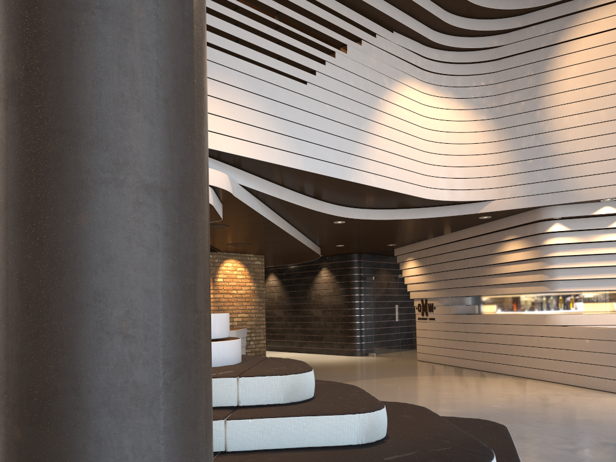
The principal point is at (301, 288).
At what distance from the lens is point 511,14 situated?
7919 millimetres

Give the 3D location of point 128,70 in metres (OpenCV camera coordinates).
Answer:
(-0.28, -0.35, 0.86)

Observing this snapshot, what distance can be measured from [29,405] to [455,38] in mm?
8777

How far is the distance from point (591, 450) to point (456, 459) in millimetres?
2793

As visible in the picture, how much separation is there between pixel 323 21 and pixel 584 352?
5.94 m

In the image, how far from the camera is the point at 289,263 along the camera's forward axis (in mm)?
14668

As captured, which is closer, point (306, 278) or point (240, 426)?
point (240, 426)

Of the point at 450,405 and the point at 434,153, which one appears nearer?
the point at 450,405

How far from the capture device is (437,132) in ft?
26.7

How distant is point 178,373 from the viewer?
0.89m

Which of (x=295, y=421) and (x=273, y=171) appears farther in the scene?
(x=273, y=171)

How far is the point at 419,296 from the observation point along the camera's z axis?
1222 cm

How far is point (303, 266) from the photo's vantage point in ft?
49.8

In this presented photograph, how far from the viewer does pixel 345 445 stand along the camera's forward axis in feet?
8.96

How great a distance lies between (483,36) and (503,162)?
77.9 inches

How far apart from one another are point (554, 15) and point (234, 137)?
17.8ft

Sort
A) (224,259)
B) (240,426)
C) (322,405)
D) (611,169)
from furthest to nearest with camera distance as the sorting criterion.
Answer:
1. (224,259)
2. (611,169)
3. (322,405)
4. (240,426)

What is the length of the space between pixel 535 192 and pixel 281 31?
4.34 metres

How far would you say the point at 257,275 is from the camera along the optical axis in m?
12.1

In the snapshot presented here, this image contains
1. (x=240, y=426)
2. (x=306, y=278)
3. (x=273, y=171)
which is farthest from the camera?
(x=306, y=278)

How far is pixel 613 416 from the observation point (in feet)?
19.3

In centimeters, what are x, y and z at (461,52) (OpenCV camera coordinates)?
(248, -367, 825)

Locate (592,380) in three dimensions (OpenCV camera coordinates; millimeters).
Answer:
(4235, 1340, 7719)
